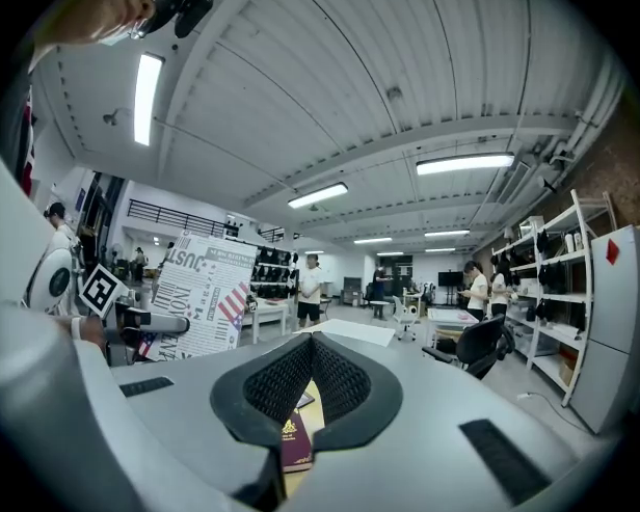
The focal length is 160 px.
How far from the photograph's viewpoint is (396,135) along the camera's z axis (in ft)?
5.05

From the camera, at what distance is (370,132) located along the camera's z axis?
159.8 cm

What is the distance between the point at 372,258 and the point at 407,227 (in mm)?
1659

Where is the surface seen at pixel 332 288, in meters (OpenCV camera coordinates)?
(0.484, 1.200, 5.765)

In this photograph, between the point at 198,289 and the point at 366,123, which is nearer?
the point at 198,289

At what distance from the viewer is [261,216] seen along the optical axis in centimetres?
406.7

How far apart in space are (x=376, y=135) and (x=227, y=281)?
7.393ft

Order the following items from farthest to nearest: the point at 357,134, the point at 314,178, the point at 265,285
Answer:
the point at 265,285, the point at 314,178, the point at 357,134

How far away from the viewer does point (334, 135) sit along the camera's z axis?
1702 millimetres

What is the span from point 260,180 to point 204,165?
1.07 m

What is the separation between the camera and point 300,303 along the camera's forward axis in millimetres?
2982

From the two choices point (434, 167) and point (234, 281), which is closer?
point (234, 281)

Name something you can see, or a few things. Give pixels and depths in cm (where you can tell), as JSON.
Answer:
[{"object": "maroon book", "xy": [296, 441]}, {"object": "printed book", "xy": [200, 295], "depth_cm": 23.8}]

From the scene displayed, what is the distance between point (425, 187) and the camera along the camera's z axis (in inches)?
100.84

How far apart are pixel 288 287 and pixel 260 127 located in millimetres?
3406

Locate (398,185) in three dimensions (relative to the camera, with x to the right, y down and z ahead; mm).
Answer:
(1469, -1317, 2633)

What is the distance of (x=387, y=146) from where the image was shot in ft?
5.25

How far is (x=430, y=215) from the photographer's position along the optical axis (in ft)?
12.14
